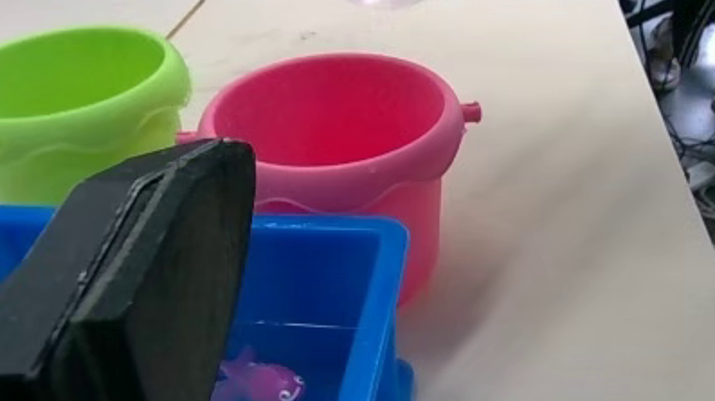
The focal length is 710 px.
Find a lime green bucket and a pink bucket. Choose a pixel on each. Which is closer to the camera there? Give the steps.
Lime green bucket: pixel (40, 124), depth: about 29.9 cm
Pink bucket: pixel (352, 133), depth: about 35.5 cm
Compare the depths: 29.9 < 35.5
Answer: lime green bucket
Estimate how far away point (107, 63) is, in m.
0.381
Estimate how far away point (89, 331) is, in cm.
5.7
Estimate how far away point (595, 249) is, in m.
0.362
